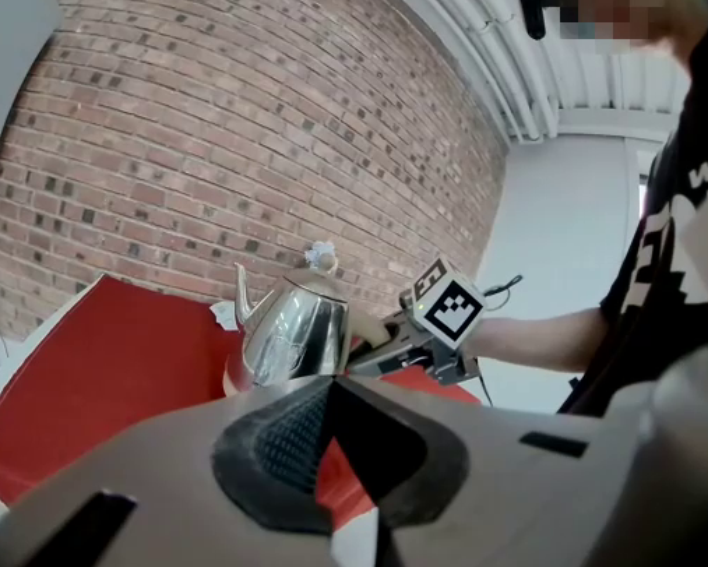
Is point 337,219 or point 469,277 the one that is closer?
point 337,219

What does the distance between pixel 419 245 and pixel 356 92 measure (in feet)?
2.628

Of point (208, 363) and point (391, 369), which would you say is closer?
point (391, 369)

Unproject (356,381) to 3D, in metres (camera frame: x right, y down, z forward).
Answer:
(0.002, 0.052, 0.107)

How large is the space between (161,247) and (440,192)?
4.350 ft

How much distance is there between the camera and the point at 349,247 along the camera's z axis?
87.7cm

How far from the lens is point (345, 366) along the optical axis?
0.934 ft

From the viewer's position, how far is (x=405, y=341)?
0.256 meters

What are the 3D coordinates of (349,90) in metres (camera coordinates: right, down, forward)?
(0.005, -0.764, 0.647)

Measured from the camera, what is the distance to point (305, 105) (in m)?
0.582

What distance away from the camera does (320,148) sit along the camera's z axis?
0.669m

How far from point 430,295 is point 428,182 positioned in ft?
3.378

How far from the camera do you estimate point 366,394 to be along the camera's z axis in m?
0.095

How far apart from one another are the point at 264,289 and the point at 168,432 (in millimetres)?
726

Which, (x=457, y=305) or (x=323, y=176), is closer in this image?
(x=457, y=305)

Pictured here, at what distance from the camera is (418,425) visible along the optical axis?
66 millimetres

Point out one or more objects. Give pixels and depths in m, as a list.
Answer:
- kettle [292,331]: 0.227 m

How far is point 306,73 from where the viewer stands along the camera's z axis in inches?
21.13
